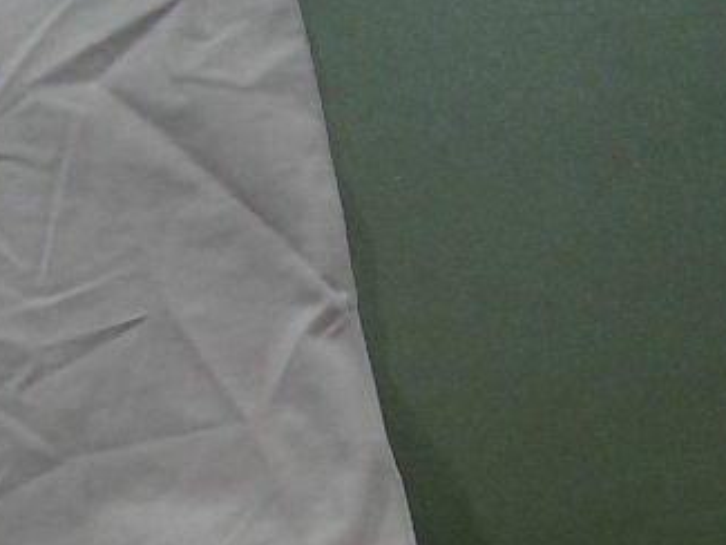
d(the spot at pixel (x=579, y=505), the spot at pixel (x=521, y=400)) (mm): 23
the spot at pixel (x=579, y=505) z-depth (mm): 199
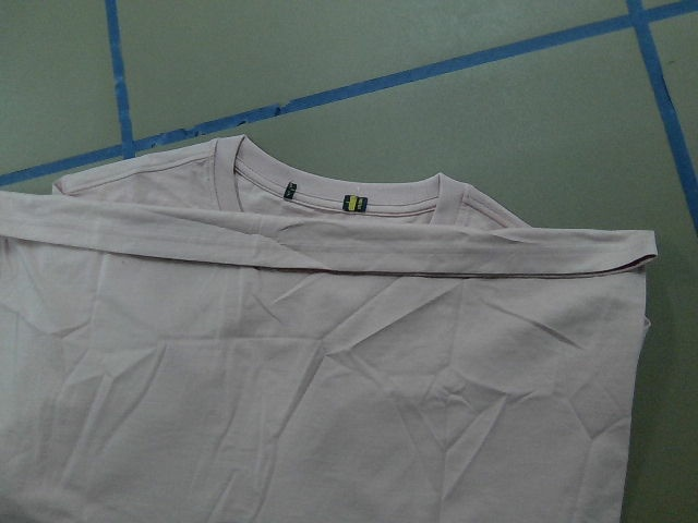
d(the spot at pixel (x=35, y=196), the spot at pixel (x=300, y=92)) (mm): 231
the spot at pixel (x=105, y=338) z-depth (mm): 379
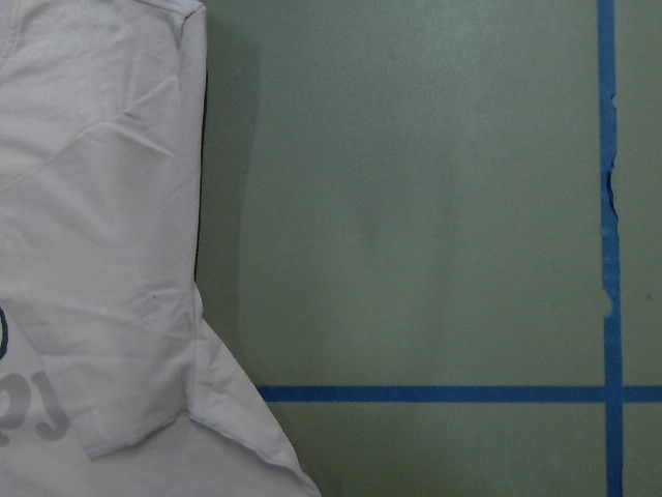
d(the spot at pixel (x=30, y=320), the spot at pixel (x=444, y=406)) (mm): 259
the spot at pixel (x=444, y=406) z-depth (mm): 284
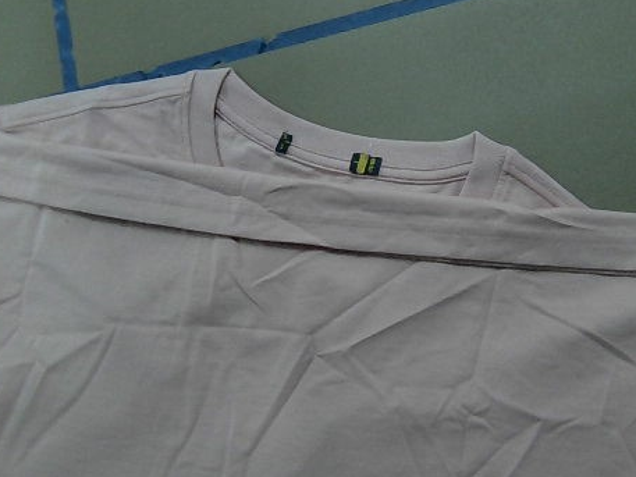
d(the spot at pixel (x=507, y=312), the spot at pixel (x=252, y=331)) (mm): 139
the spot at pixel (x=537, y=31) z-depth (mm): 353
